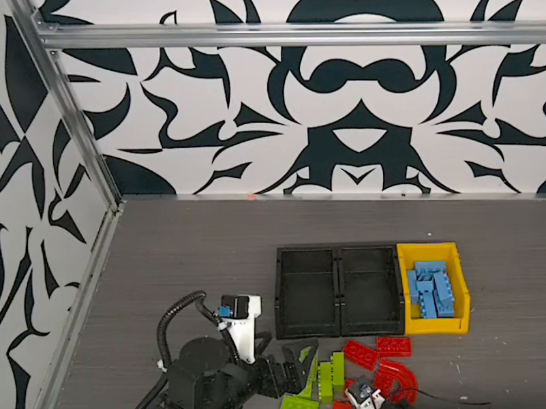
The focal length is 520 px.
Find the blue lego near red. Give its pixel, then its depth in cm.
(442, 287), 101.6 cm
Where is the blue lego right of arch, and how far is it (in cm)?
(444, 306), 102.4 cm
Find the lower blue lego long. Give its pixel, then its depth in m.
(422, 288), 1.029 m
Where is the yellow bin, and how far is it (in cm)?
(415, 324), 97.8 cm
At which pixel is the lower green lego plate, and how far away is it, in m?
(294, 407), 0.907 m
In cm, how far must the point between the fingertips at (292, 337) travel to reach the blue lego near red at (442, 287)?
36.2
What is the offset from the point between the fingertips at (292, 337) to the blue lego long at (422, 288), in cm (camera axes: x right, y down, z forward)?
23.9, -6.0, 23.9
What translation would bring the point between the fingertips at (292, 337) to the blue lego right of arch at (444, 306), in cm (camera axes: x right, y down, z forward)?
28.3, -2.4, 23.5
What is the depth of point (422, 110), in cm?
111.0
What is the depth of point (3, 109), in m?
0.883
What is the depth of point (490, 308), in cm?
104.7
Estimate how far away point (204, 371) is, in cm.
58.3
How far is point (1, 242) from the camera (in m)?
0.875
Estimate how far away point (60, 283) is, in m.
1.071
